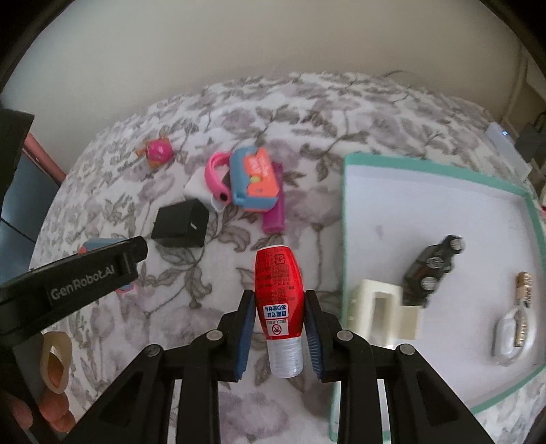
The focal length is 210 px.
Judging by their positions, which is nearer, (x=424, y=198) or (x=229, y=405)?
(x=229, y=405)

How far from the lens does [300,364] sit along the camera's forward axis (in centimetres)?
11.0

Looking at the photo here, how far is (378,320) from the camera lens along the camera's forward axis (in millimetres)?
121

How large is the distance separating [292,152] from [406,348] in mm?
219

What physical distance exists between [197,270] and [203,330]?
0.06 meters

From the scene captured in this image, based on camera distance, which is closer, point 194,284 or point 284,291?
point 284,291

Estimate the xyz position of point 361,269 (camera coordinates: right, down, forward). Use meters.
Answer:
(0.068, 0.023, 0.160)

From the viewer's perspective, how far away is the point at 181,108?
35.8cm

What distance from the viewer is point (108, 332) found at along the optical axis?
0.573 feet

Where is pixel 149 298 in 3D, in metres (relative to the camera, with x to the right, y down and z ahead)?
(-0.133, 0.060, 0.185)

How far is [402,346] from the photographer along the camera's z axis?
0.214 ft

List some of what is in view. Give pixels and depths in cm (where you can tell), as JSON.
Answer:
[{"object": "purple tube", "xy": [273, 215], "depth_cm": 18.9}, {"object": "toy car", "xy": [430, 270], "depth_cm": 11.8}, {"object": "teal-rimmed white tray", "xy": [427, 219], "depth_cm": 16.4}, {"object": "clear cap", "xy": [285, 358]}, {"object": "cream block", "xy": [379, 307], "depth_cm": 12.4}, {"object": "key tag", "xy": [512, 328]}]

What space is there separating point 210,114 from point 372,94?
0.28 m

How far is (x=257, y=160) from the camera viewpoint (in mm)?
188

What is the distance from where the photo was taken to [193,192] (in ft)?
0.65

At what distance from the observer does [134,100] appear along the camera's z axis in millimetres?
433

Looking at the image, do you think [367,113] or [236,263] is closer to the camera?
[236,263]

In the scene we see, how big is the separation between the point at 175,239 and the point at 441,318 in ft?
0.81
